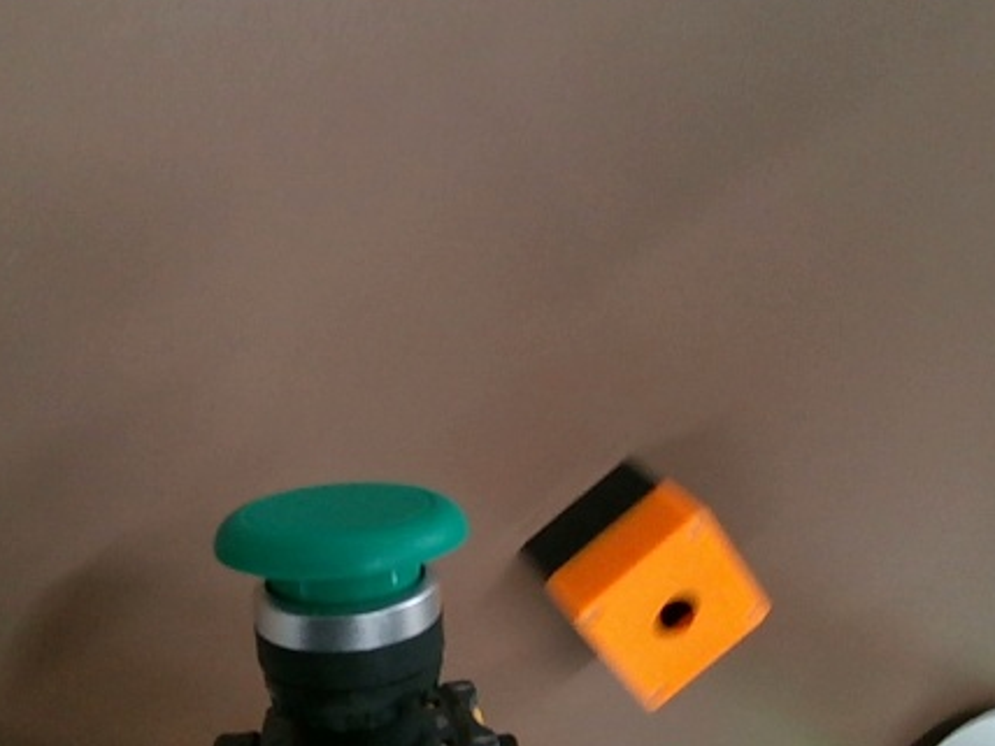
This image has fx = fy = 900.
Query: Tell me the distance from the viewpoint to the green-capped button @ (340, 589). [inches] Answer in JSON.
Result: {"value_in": 5.2}
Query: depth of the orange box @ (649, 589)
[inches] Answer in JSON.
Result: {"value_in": 15.5}
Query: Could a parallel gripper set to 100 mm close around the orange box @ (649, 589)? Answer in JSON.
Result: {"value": true}
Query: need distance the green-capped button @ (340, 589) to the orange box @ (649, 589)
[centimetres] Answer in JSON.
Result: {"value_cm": 28.7}
